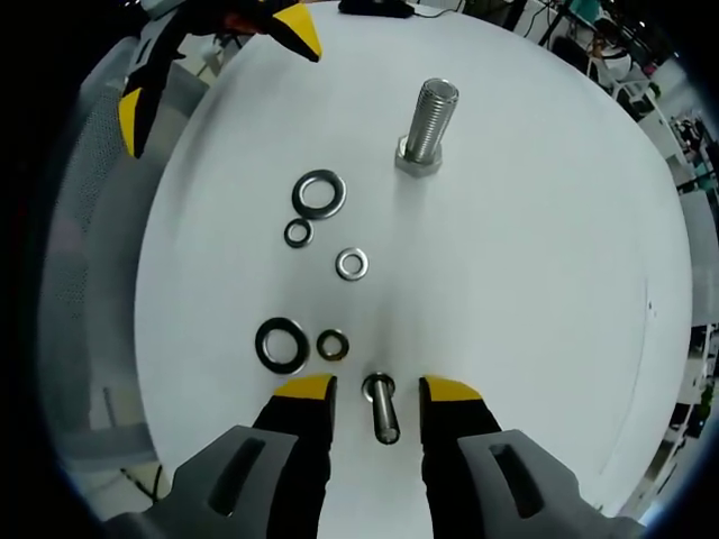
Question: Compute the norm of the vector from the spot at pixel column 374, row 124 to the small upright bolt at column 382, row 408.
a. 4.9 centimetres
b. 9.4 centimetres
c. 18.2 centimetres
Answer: c

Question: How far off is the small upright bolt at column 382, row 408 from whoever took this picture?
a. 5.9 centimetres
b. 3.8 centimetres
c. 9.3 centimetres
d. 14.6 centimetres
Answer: c

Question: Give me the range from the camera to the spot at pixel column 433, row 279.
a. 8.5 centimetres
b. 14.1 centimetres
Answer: b

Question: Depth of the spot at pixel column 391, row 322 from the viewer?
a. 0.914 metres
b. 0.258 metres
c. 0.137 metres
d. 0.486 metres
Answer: c

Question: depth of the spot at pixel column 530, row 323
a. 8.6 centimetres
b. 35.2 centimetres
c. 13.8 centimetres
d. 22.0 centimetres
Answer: c

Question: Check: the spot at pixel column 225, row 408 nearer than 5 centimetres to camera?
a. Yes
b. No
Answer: b

